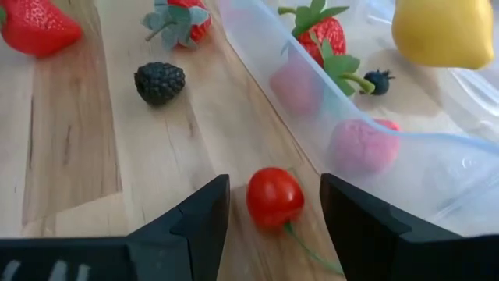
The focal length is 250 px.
Question: I need the actual distance from the blackberry at column 160, row 82 to the lemon at column 441, row 29, not the on-screen one. Roughly is fine.
Answer: 0.15 m.

Question: I need the width of the blackberry. Roughly is fine.
Answer: 0.03 m.

Question: Check whether the width of the red cherry is under 0.042 m. Reply YES or NO.
Answer: YES.

Question: How far away from the viewer does the blackberry sit? Roughly is fine.
Answer: 0.14 m.

